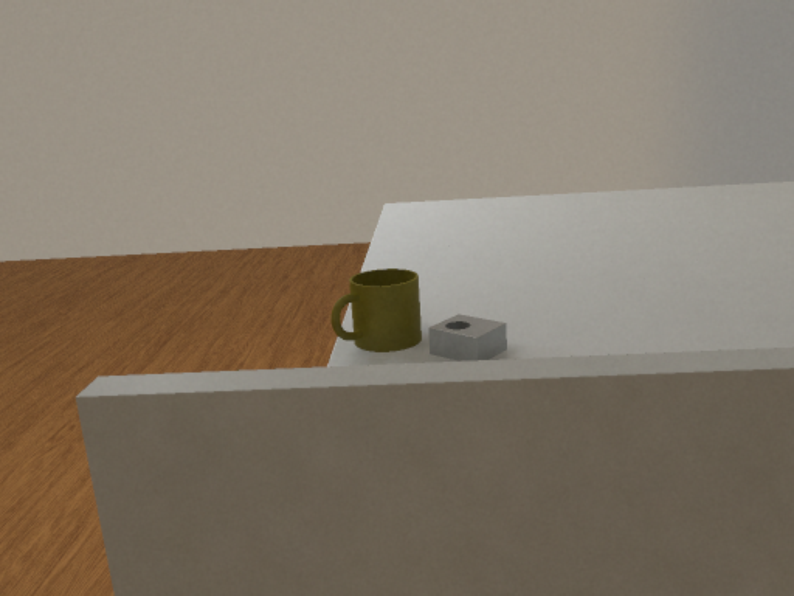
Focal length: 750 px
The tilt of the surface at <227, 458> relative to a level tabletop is 90°.
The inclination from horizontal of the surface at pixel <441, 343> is 90°.
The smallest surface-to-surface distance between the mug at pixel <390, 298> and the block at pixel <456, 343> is 31 millimeters.
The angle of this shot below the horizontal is 16°.
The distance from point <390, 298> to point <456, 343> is 90 millimeters.
